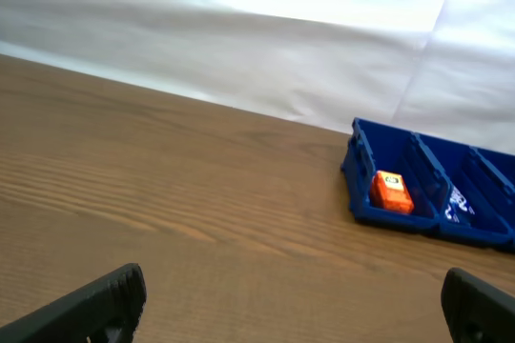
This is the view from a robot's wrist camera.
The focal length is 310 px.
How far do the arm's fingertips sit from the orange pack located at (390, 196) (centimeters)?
31.5

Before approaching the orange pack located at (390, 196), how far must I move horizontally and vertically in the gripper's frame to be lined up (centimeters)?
right: 11.1 / down: 12.5

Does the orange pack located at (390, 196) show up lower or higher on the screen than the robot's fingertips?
higher

